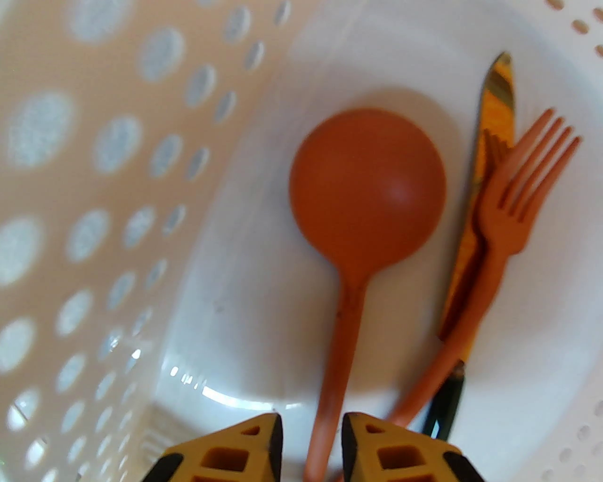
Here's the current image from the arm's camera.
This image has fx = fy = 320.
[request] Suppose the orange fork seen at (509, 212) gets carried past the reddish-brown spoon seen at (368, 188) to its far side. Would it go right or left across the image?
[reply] Left.
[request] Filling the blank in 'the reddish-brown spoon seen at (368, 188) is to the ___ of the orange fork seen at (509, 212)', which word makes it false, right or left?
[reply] Right.
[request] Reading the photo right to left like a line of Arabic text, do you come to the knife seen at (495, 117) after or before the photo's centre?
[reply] Before.
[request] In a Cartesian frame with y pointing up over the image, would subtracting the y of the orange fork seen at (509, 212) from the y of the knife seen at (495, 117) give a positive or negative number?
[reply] Positive.
